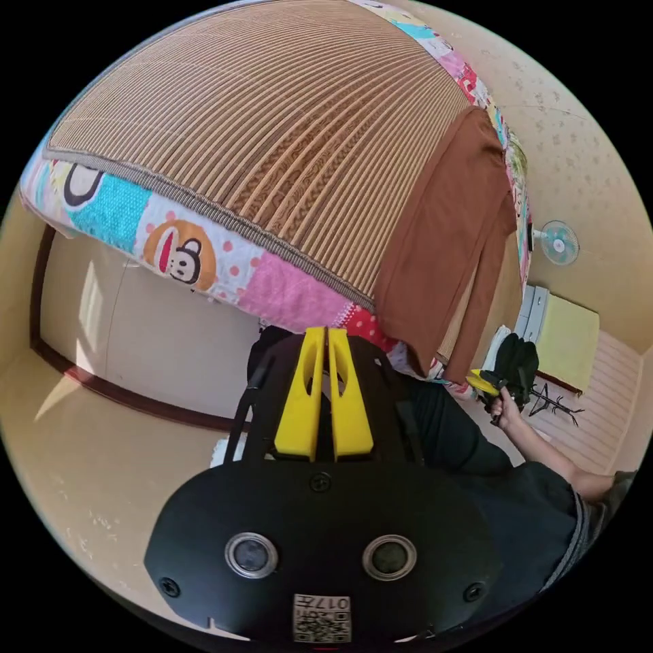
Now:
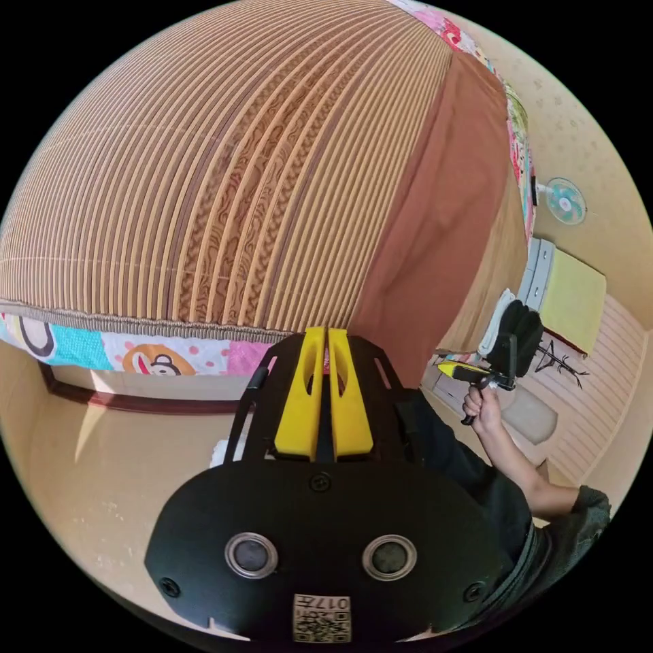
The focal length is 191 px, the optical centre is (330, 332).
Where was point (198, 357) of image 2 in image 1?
[228, 256]
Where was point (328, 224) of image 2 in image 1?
[364, 191]
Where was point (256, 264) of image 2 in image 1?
[307, 195]
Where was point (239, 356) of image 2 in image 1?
[265, 273]
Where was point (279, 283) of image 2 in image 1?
[321, 216]
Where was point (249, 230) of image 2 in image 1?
[309, 170]
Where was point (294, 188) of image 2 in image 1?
[345, 159]
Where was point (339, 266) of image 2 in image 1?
[367, 225]
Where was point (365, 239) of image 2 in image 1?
[388, 214]
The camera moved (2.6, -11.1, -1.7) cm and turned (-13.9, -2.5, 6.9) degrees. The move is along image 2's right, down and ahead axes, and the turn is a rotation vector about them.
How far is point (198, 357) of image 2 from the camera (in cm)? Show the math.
Match in image 1: (228, 256)
Lens distortion: too large to triangulate
Depth ≈ 14.7 cm
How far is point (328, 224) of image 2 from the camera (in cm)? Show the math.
Match in image 1: (364, 191)
Lens distortion: too large to triangulate
Depth ≈ 15.7 cm
